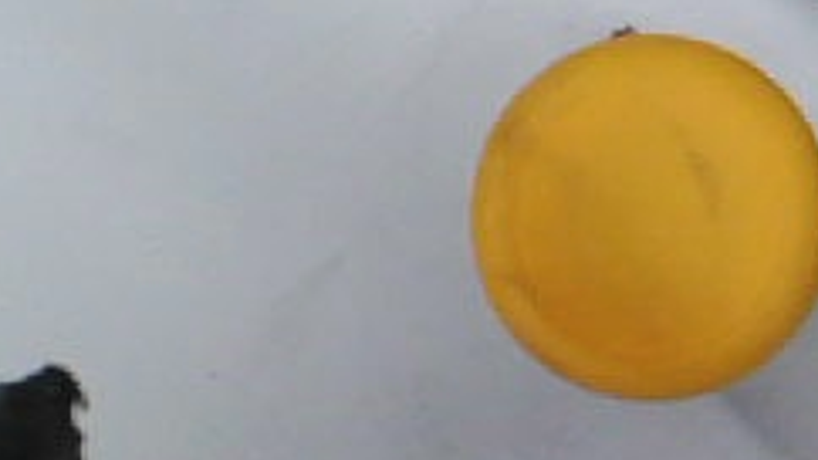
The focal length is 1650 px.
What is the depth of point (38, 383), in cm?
11.0
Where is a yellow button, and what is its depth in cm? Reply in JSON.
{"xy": [657, 245], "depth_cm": 17.2}
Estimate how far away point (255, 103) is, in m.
0.247
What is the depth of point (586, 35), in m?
0.246
